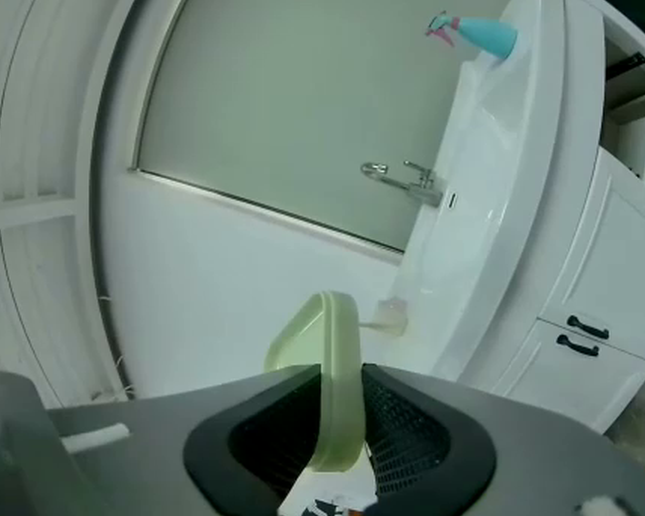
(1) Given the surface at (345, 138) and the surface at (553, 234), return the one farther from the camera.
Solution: surface at (345, 138)
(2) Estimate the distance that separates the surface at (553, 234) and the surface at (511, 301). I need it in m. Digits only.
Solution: 0.113
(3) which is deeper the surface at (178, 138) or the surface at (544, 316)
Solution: surface at (178, 138)
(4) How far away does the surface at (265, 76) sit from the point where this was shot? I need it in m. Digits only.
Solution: 0.921
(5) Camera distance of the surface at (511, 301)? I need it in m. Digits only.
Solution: 0.261
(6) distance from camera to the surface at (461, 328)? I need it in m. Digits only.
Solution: 0.276
